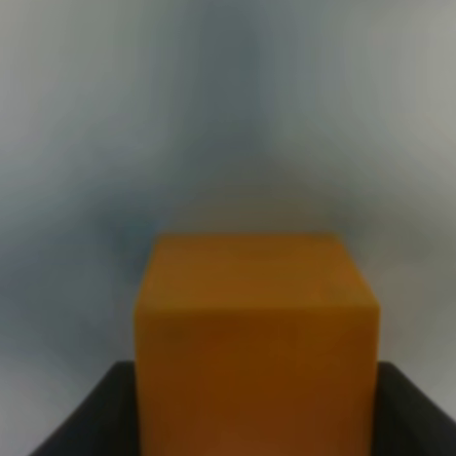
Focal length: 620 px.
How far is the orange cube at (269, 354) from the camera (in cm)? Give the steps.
Real size ≈ 4.4 cm
Opposite edges: (137, 354), (376, 354)
Size in pixels = 376 − 137 = 239 px
Distance from the camera = focal length × real size ÷ size in pixels = 620 × 4.4 ÷ 239 = 11.4 cm
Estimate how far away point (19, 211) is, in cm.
14.8
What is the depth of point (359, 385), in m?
0.116
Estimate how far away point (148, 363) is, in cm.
11.3
